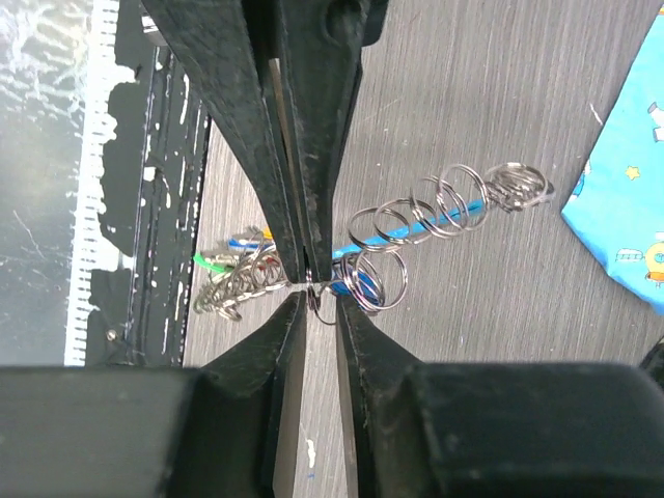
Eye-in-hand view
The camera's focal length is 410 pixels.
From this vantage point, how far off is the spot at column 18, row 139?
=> 41.9 cm
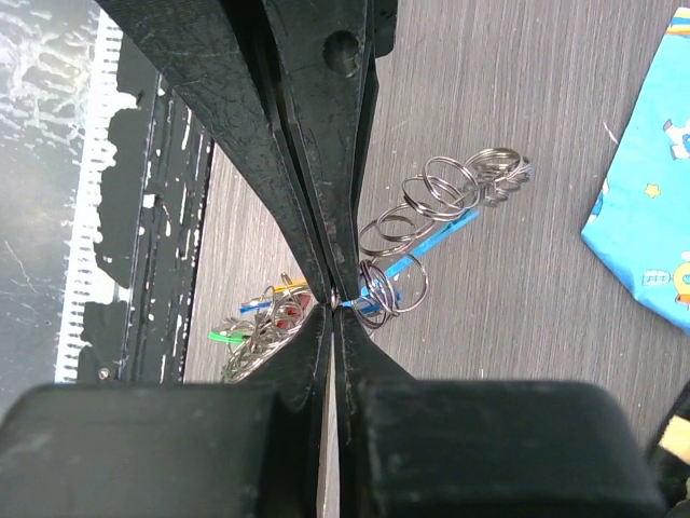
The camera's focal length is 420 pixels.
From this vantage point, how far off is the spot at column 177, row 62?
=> 8.4 cm
